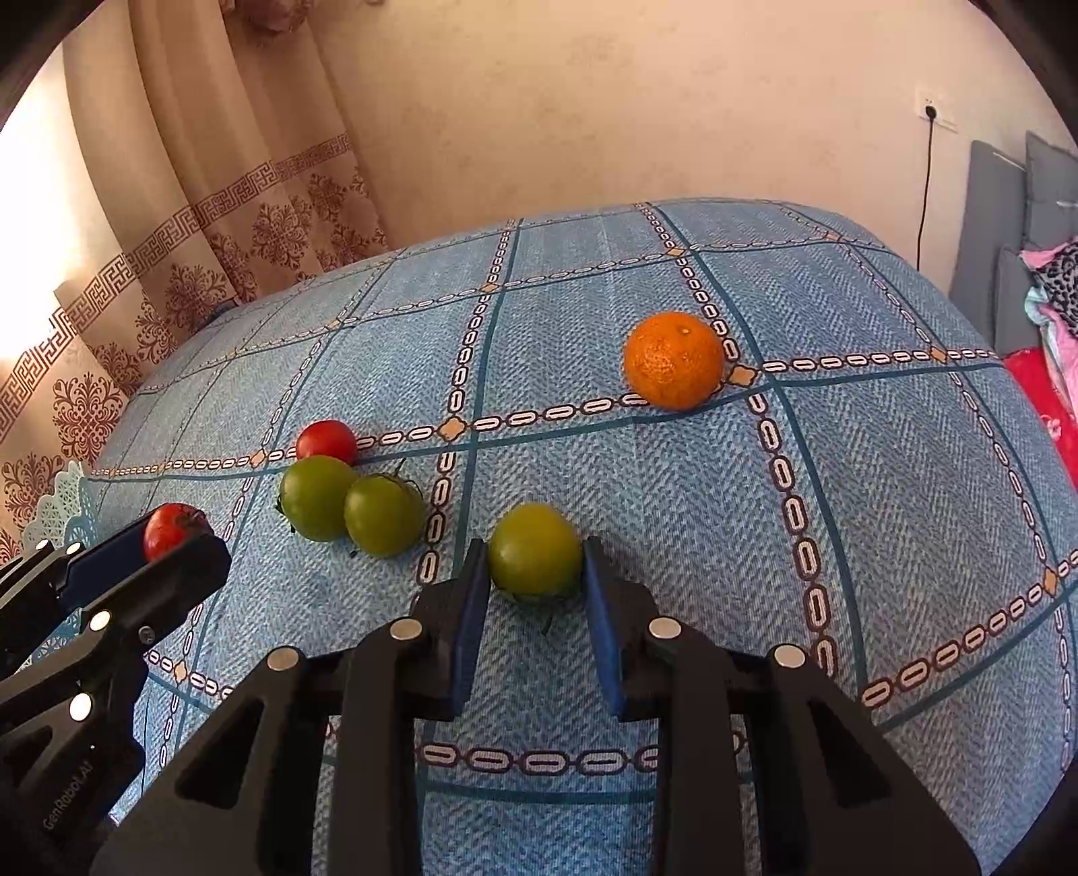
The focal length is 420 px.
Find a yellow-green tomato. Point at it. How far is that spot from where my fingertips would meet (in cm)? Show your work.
Where the fingertips would meet: at (538, 559), depth ≈ 12.9 cm
Yellow-green tomato: at (534, 551), depth ≈ 10.9 cm
Forward = object depth - fingertip depth = 10.9 - 12.9 = -2.0 cm
Right of the fingertips ≈ -0.1 cm
Down from the fingertips ≈ -0.8 cm
Total distance = √(forward² + right² + down²) = √((-2.0)² + (-0.1)² + (-0.8)²) = 2.2 cm
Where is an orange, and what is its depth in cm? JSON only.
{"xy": [674, 359], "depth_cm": 13.8}
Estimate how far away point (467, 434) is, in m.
0.175
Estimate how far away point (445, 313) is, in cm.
24.9
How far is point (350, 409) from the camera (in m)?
0.206
